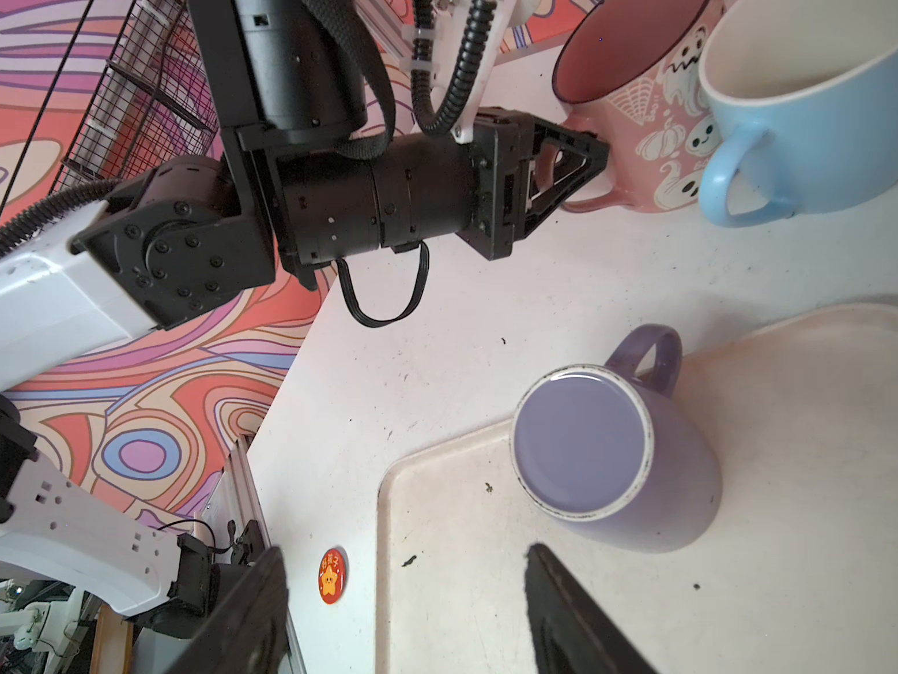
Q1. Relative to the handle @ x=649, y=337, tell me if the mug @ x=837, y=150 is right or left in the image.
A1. Right.

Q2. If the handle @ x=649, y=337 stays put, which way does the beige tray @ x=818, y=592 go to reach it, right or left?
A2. Left.

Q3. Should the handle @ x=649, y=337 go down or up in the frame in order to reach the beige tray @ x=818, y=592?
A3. Down.

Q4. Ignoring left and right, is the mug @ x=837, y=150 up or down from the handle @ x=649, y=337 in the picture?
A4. Up.

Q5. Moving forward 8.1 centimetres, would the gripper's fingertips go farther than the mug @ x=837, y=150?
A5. No.

